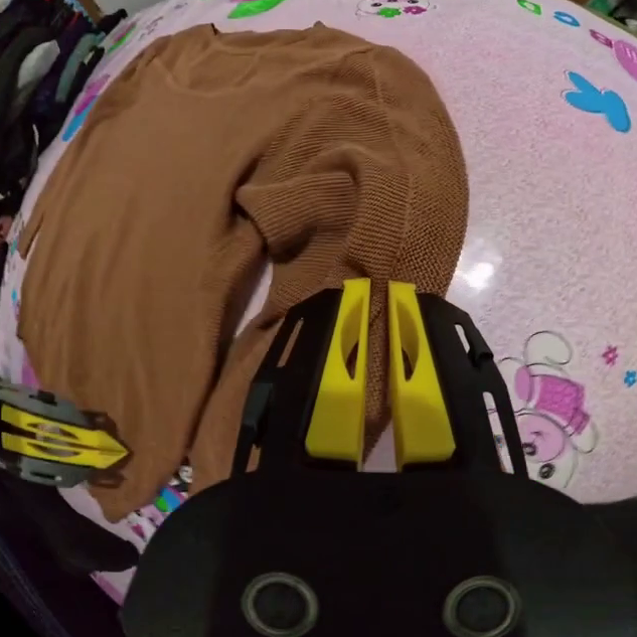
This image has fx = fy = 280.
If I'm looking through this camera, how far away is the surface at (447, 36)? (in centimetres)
17.2 centimetres
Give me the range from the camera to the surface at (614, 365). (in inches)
4.6 inches
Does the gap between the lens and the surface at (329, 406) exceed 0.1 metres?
No
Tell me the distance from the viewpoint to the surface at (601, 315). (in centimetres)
12.3 centimetres
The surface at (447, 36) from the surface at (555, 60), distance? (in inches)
4.7 inches
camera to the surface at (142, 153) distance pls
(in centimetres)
25.5 centimetres
